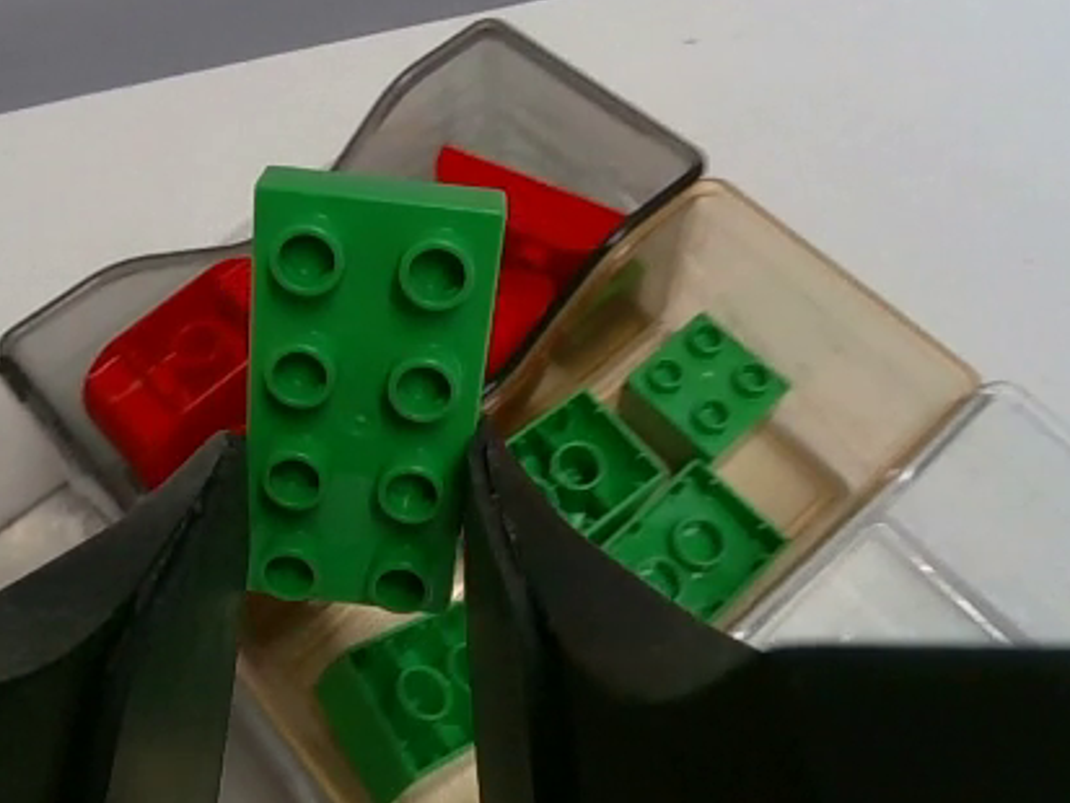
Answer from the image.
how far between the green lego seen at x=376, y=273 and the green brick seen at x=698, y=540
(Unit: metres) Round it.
0.16 metres
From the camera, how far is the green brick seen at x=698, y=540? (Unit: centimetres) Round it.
26 centimetres
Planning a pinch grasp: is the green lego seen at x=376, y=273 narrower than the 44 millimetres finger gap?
yes
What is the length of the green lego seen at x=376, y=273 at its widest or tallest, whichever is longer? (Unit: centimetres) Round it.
6 centimetres
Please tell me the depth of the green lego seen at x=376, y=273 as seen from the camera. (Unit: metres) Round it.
0.13 metres
